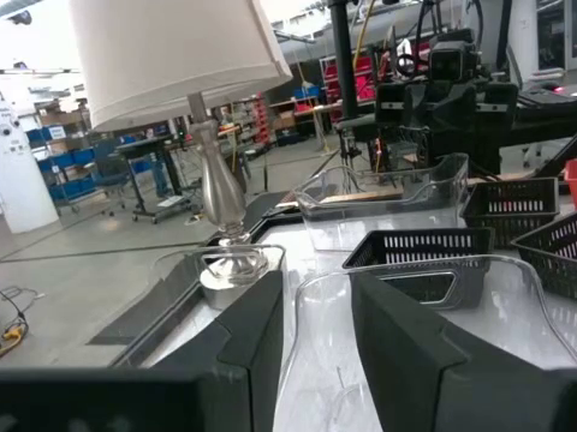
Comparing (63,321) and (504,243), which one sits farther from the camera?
(63,321)

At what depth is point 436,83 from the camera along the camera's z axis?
0.51 metres

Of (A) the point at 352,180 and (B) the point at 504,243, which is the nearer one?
(B) the point at 504,243

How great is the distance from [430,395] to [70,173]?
5.56 metres

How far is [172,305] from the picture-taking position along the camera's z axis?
1.640 feet

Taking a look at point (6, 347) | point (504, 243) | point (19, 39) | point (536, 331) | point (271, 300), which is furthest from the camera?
point (19, 39)

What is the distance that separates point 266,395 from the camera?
0.07 m

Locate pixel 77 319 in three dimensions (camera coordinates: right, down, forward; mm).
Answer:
(-1237, 610, 2246)

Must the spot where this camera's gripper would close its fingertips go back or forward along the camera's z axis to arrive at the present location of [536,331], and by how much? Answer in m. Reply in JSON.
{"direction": "forward", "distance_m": 0.206}

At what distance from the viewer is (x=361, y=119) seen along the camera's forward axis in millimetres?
1153

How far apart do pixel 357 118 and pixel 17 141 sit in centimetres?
468.8

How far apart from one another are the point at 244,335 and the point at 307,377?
0.965ft

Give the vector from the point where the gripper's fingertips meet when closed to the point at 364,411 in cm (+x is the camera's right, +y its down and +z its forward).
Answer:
(4.8, 12.5, 17.8)

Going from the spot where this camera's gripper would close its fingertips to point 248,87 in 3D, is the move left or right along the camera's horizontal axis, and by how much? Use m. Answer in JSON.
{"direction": "left", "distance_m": 0.056}

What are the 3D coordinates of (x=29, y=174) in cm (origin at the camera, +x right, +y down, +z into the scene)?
(-306.9, -49.1, 454.1)

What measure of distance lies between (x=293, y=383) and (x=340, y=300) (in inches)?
4.73

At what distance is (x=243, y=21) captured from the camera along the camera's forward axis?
0.41 m

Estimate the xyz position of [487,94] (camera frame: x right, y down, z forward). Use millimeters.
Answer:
(262, -161, 514)

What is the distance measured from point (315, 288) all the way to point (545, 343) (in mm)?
223

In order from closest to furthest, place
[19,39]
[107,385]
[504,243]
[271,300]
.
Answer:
[107,385]
[271,300]
[504,243]
[19,39]

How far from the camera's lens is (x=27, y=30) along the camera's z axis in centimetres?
463.3

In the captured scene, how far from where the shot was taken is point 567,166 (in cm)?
56.1

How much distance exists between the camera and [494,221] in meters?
0.48

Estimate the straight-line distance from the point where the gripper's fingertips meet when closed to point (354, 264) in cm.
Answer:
34.9

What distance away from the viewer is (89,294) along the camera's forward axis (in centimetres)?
253.3

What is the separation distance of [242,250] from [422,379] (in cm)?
48.1
